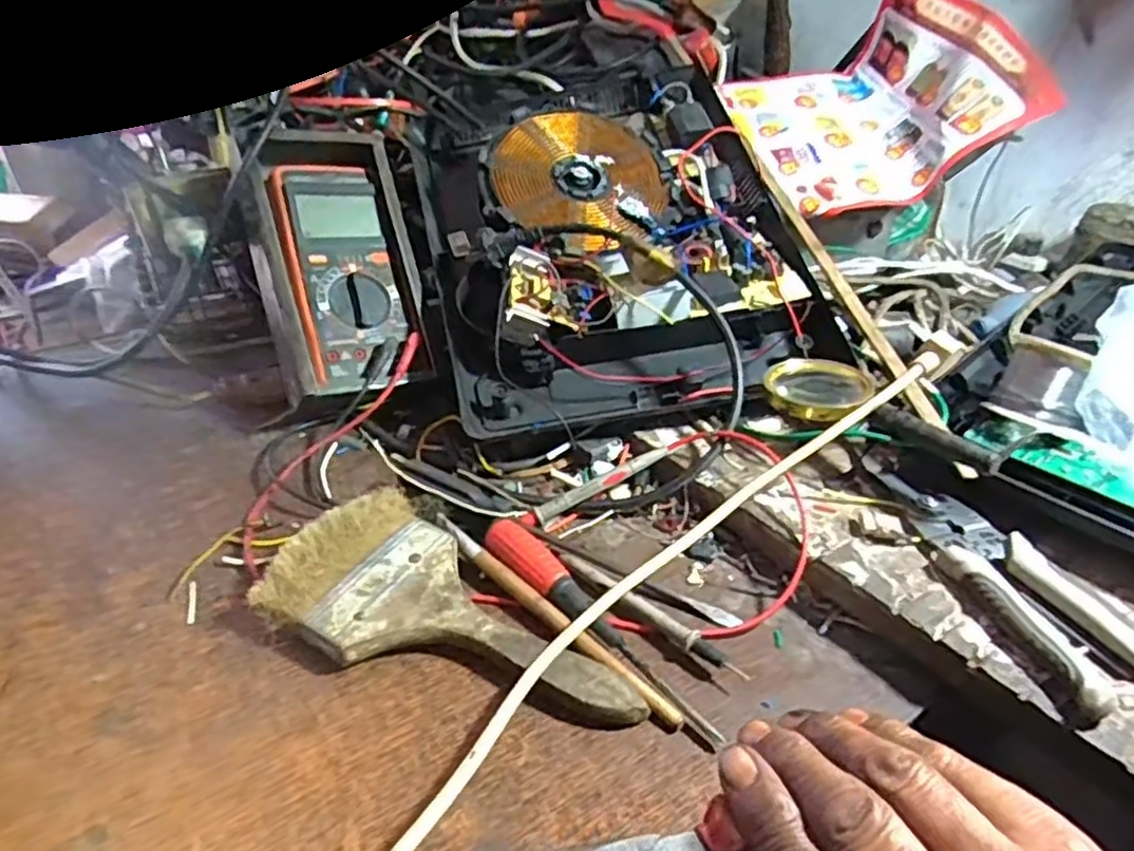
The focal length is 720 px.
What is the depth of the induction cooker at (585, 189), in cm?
56.8
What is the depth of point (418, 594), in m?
0.351
